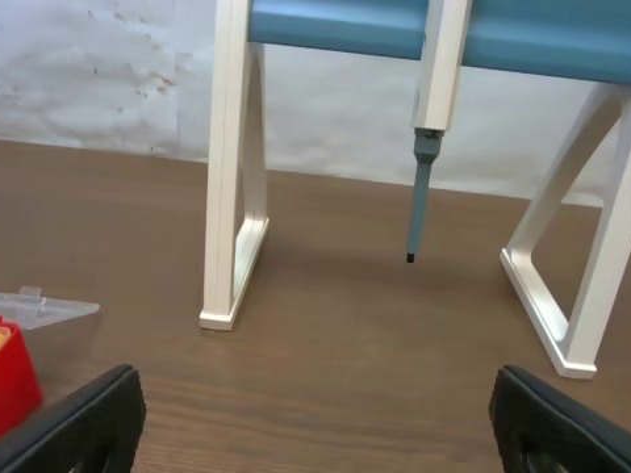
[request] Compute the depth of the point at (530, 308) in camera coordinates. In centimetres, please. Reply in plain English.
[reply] Maybe 38.5 cm.
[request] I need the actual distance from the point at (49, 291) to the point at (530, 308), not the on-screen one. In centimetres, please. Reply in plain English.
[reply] roughly 41.9 cm
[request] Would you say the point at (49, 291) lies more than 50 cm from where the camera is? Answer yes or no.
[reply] No.
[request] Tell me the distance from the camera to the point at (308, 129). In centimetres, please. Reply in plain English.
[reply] Looks like 58.9 cm.
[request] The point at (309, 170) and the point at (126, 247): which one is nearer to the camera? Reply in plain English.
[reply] Looks like the point at (126, 247).
